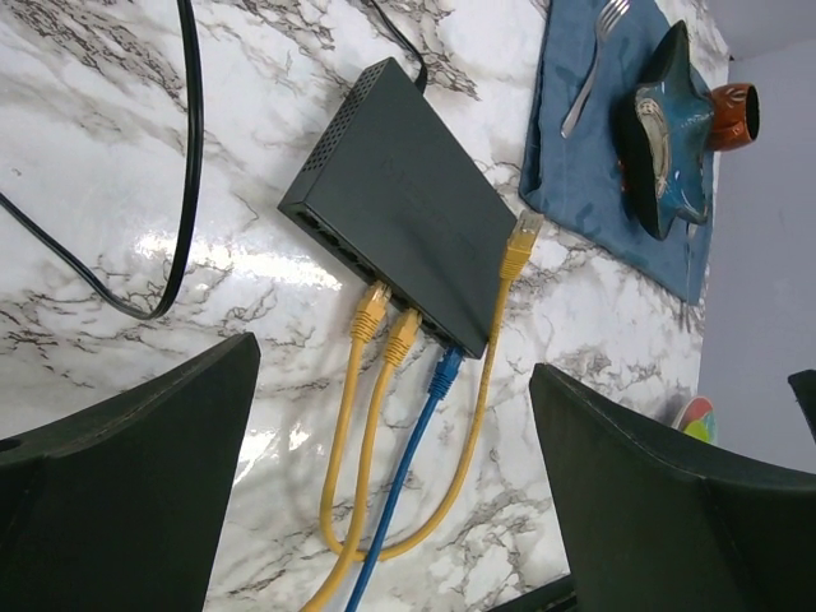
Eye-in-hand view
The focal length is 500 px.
Looking at the image, is the yellow plug at (528, 226) situated on the gripper's left or right?
[A] left
[B] right
-> B
Where along the depth axis is the yellow plug at (528, 226), counting from the camera?
[A] 7.0 cm
[B] 25.5 cm
[C] 13.4 cm
-> B
